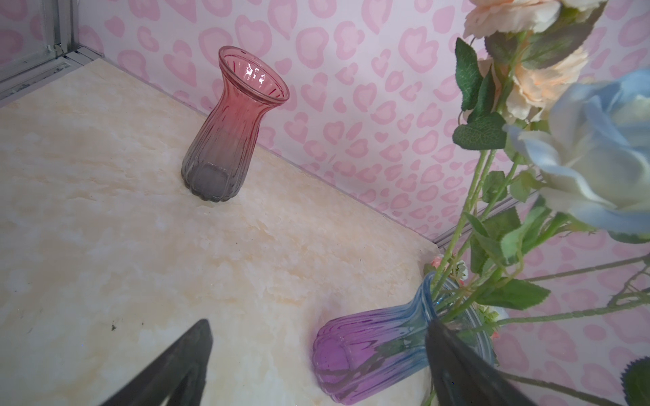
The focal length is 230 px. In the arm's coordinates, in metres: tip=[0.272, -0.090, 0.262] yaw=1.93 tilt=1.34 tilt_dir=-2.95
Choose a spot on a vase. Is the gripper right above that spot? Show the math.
Vase: at (256, 90)
Where the gripper would land: below the image
Offset right in the image ~ -0.060 m
Offset up in the image ~ 0.255 m
Image right, in the arm's axes = (cos(yaw), sin(yaw)) = (cos(1.93), sin(1.93)) = (-0.352, 0.936)
Image up, in the arm's axes = (-sin(yaw), cos(yaw)) = (-0.936, -0.352)
Move = offset right * image right + offset up * image up = -0.060 * (-0.352, 0.936) + 0.255 * (-0.936, -0.352) = (-0.218, -0.146) m
New position = tip + move = (0.272, -0.090) + (-0.218, -0.146) = (0.054, -0.236) m
Length of the move = sqrt((-0.218)**2 + (-0.146)**2) = 0.262 m
Lined up (within 0.02 m)? 0.262 >= 0.02, so no
